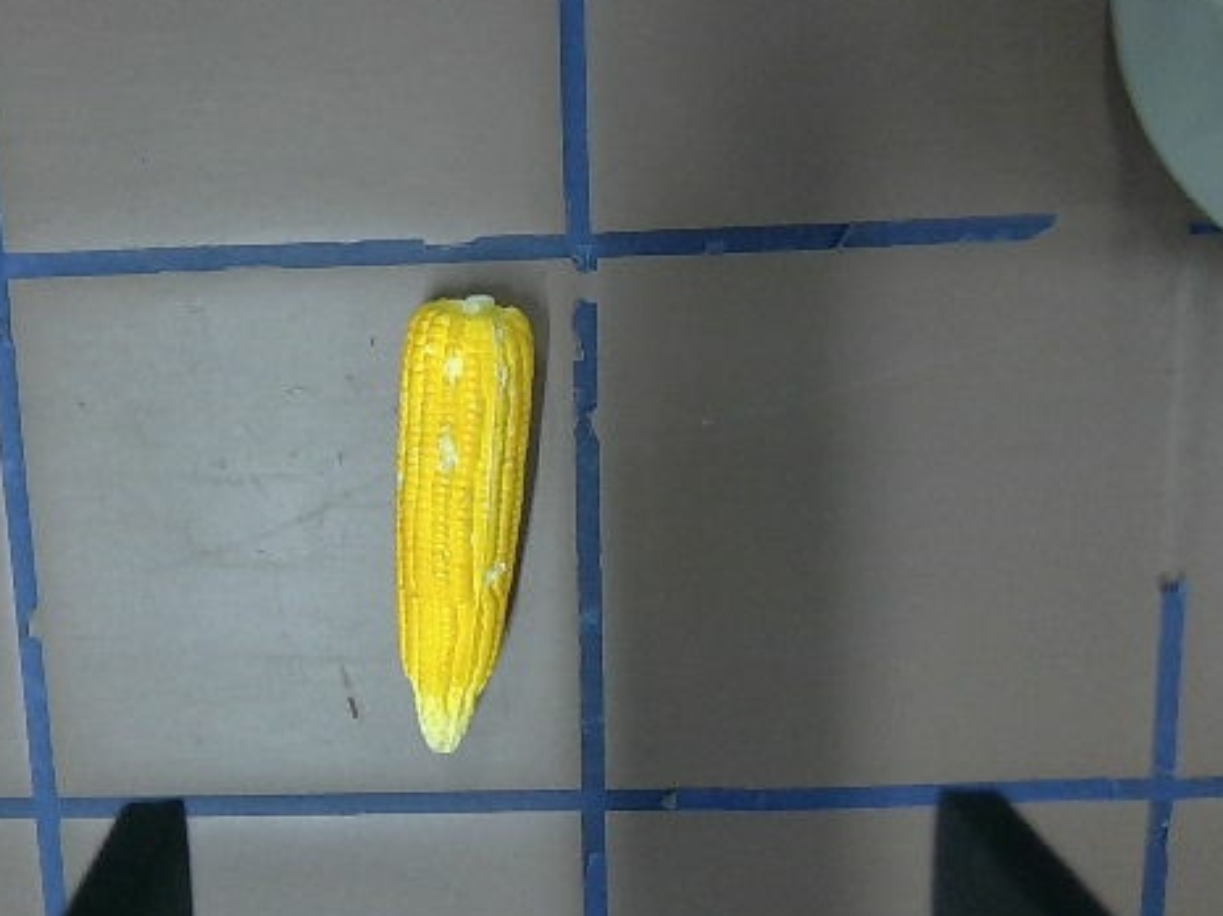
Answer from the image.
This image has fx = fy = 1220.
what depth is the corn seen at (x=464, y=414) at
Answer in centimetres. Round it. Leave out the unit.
45

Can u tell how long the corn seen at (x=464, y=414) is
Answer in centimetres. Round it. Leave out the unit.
18

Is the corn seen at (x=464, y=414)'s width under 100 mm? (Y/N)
Y

